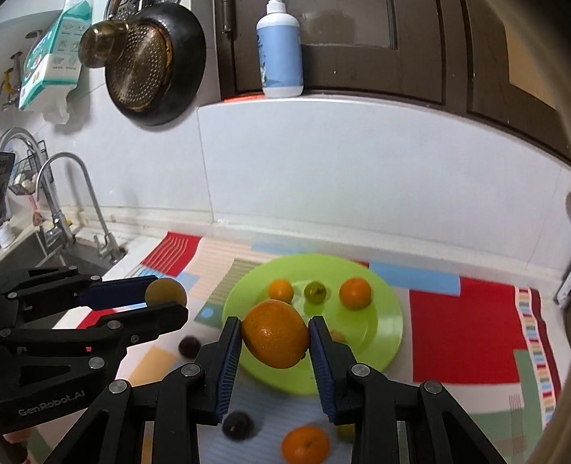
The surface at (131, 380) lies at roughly 204 mm from the camera.
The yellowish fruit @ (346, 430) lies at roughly 155 mm from the camera.
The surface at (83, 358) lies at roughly 61 mm from the camera.
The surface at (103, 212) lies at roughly 515 mm from the camera.
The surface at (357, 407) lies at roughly 60 mm from the camera.
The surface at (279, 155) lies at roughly 340 mm from the camera.
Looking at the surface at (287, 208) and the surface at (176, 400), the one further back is the surface at (287, 208).
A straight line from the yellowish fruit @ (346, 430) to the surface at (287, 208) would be 306 mm long.
